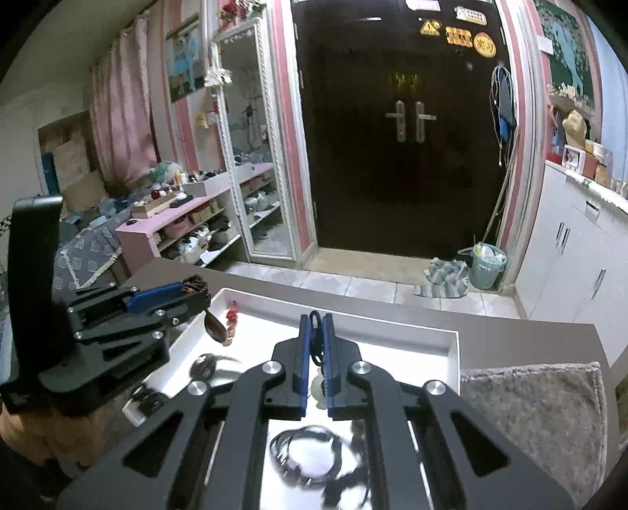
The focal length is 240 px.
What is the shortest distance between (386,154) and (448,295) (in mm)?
982

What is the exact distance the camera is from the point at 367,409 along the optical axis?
0.211 ft

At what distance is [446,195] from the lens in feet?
4.618

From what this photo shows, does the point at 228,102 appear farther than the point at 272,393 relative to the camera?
Yes

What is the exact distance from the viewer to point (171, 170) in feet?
5.186

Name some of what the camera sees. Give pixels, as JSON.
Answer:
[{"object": "black cord", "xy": [314, 337]}]

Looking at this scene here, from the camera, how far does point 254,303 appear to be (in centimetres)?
33.1

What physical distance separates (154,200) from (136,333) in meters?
1.458

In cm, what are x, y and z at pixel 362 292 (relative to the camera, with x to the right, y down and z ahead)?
(29.7, 21.9, 148.7)

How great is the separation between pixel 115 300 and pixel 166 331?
0.067 meters

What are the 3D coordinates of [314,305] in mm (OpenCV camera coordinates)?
(0, 70, 354)

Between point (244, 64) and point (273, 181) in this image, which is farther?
point (273, 181)

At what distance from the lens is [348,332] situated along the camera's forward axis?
0.950 ft

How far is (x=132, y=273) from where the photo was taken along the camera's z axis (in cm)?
128.7

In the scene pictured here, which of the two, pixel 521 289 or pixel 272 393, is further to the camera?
pixel 521 289

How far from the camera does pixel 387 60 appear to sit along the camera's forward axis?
1.070 m

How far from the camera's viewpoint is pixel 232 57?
109.1cm

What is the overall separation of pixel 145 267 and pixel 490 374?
0.710m
